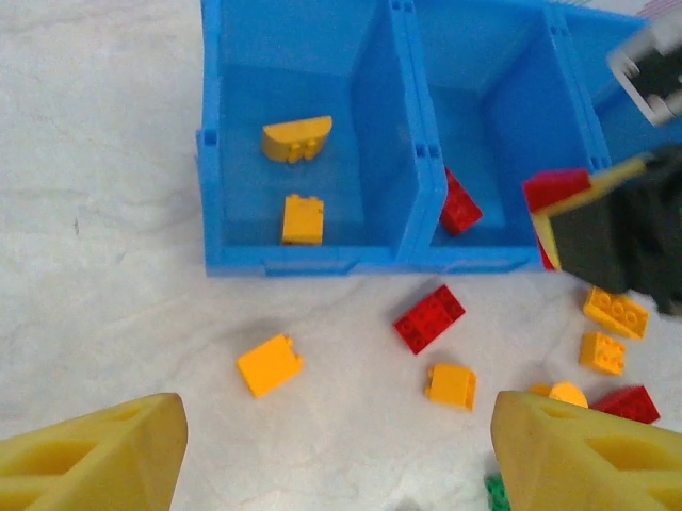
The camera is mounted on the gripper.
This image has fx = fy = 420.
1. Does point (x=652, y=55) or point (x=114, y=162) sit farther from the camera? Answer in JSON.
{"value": "point (x=114, y=162)"}
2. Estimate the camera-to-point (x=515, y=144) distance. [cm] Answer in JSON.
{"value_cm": 41.5}
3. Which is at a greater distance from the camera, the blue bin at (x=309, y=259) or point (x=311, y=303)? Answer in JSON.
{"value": "point (x=311, y=303)"}
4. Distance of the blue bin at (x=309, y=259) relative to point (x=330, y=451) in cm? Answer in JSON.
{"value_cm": 15.0}
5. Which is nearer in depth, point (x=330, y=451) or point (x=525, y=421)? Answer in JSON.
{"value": "point (x=525, y=421)"}
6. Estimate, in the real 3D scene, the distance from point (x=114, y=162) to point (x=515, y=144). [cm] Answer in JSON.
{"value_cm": 37.4}
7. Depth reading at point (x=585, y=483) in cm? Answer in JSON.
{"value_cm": 6.0}
